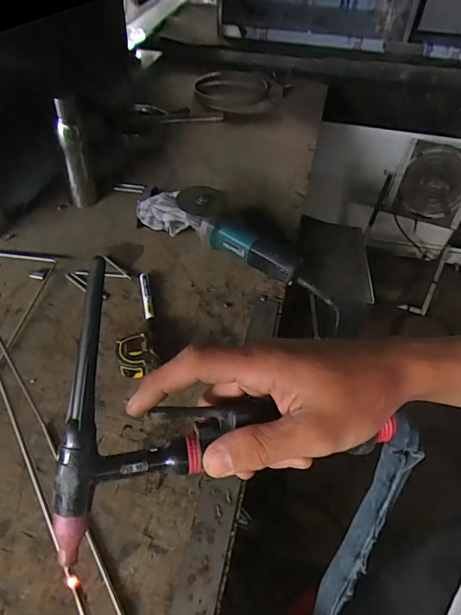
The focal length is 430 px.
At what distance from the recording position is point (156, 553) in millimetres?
511

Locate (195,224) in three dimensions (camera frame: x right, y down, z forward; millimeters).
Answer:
(-72, -170, 883)

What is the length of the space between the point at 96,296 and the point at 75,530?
12.5cm

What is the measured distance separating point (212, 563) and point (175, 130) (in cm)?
94.8

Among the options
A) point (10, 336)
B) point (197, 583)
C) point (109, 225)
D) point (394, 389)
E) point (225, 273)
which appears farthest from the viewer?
point (109, 225)

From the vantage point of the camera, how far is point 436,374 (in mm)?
251

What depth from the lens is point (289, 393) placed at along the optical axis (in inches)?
9.27

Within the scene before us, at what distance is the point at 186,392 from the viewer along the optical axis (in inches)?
26.13

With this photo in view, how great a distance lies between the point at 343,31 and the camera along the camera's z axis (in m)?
1.67

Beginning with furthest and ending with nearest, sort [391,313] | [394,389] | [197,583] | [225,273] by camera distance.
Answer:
[391,313], [225,273], [197,583], [394,389]

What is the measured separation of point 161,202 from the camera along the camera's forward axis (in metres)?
0.97

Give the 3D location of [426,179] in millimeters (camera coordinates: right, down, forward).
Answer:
(789, -516, 1726)

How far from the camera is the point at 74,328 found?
744 mm

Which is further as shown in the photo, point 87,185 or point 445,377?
point 87,185

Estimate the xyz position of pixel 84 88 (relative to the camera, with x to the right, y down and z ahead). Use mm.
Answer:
(-355, -532, 1044)

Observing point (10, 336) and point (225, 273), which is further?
point (225, 273)

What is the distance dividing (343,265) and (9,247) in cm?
74.0

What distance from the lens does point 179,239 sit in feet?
2.99

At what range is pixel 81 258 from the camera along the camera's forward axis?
0.86 metres

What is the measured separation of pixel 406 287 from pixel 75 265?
4.829ft

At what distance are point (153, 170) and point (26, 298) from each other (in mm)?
526

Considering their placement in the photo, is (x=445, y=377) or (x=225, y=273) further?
(x=225, y=273)

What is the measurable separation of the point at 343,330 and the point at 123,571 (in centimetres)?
73.4
